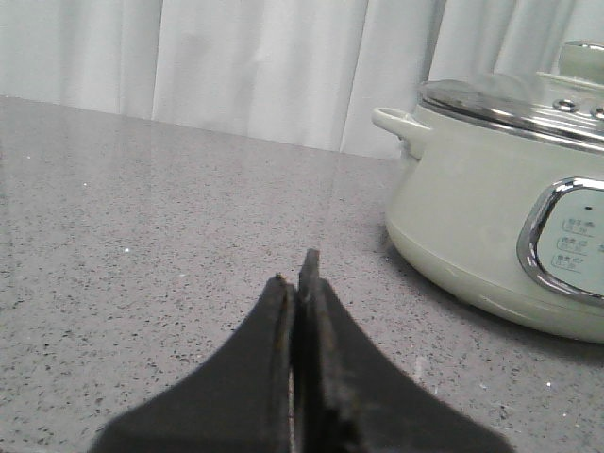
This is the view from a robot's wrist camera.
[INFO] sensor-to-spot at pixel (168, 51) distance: 725 mm
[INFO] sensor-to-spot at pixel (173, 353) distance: 245 mm
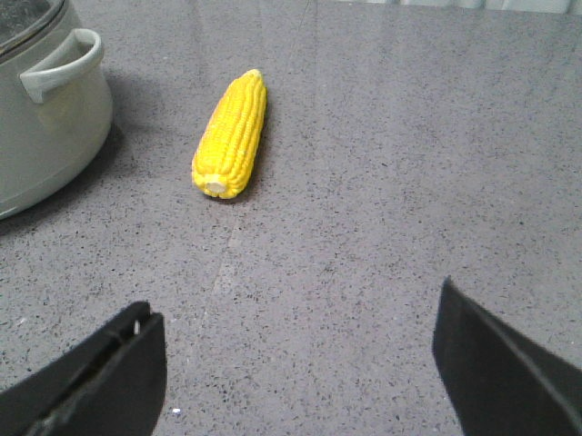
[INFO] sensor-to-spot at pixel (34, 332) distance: 314 mm
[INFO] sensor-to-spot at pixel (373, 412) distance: 274 mm
